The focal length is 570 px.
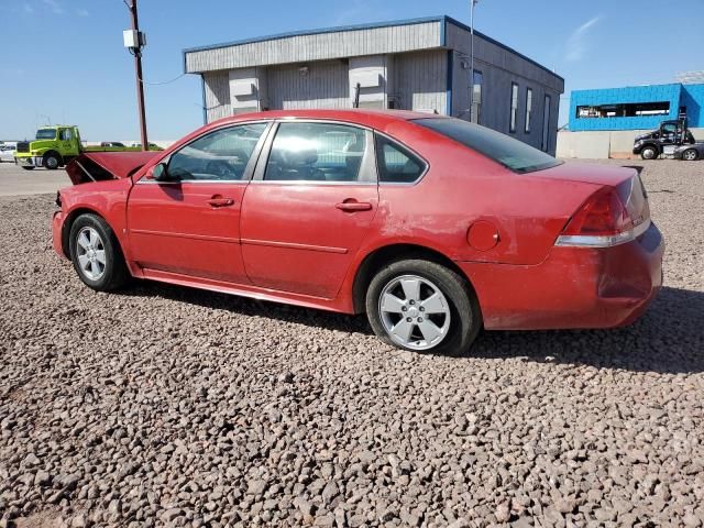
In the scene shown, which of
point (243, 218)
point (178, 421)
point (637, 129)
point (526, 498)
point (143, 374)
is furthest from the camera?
point (637, 129)

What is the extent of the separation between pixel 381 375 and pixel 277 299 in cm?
107

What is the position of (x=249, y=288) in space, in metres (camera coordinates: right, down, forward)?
(-0.75, 0.18, 4.13)

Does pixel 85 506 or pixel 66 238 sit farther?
pixel 66 238

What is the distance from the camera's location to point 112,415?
112 inches

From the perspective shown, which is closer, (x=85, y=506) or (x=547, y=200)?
(x=85, y=506)

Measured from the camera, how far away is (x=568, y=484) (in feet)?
7.41

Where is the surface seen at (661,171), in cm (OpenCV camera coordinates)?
(1231, -370, 2258)

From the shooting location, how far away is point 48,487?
2297mm

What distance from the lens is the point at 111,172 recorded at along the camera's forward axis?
16.6ft

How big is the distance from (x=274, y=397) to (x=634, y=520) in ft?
5.73

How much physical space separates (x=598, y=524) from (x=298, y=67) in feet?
77.1

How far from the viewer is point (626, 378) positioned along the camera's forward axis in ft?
10.4

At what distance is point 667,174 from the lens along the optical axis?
2044 cm

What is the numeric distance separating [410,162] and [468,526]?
2082 mm

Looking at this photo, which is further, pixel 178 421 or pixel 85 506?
pixel 178 421

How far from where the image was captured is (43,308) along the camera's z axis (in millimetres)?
4566

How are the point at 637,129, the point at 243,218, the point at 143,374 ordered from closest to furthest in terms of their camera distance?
the point at 143,374 < the point at 243,218 < the point at 637,129

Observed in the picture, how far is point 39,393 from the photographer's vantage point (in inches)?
122

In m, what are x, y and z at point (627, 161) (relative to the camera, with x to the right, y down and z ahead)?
(16.86, -6.29, 34.75)

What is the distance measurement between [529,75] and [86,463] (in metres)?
30.8

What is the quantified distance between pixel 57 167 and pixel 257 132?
90.8 ft

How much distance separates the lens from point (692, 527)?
2.00m
